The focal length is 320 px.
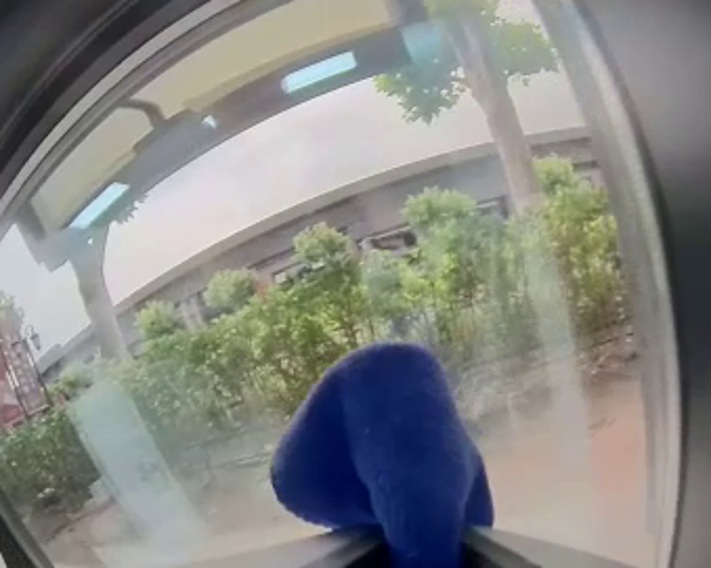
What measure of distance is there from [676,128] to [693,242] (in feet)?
0.167

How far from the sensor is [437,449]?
83mm

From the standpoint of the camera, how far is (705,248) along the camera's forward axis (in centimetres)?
8.8

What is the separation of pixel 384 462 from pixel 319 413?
29 mm

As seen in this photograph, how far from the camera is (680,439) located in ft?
0.346

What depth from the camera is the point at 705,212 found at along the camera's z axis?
0.086 meters

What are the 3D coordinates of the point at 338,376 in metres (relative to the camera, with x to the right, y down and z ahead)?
(-0.006, 0.030, 0.103)

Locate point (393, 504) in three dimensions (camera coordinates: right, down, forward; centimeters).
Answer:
(0.9, 6.3, 7.7)

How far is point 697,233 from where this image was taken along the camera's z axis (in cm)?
9.2

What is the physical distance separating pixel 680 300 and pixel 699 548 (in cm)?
16.4

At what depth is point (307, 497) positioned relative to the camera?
100mm

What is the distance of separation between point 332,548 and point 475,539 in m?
0.041

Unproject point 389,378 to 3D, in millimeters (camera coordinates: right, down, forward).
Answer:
(10, 30, 97)

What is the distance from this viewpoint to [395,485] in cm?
8.0

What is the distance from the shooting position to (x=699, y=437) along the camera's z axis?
0.301 ft

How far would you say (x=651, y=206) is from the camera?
0.116m
